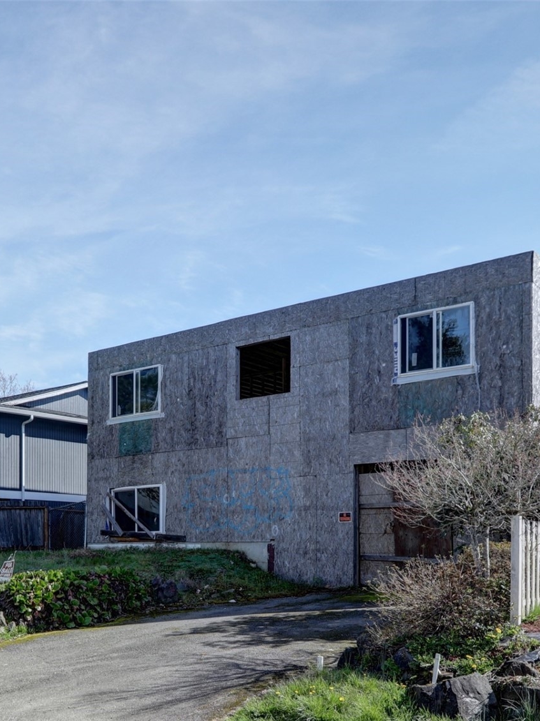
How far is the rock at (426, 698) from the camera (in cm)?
801.6
